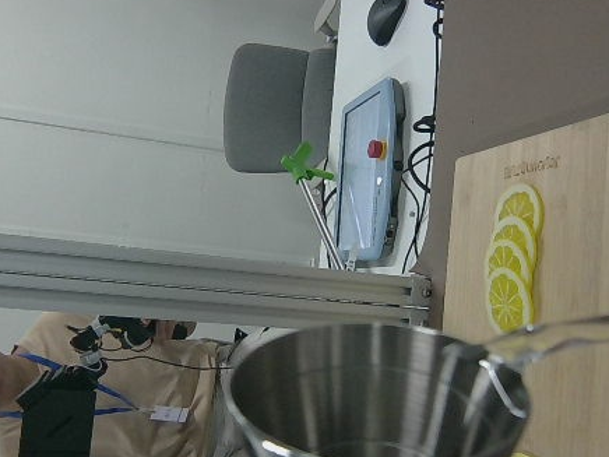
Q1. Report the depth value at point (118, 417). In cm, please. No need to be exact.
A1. ~169 cm.

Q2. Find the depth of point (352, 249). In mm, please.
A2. ~1124 mm.

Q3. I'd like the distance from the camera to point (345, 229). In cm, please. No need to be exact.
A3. ~118 cm.

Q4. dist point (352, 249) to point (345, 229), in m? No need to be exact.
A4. ~0.07 m.

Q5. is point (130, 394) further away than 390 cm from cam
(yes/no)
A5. No.

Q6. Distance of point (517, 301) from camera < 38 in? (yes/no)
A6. Yes.

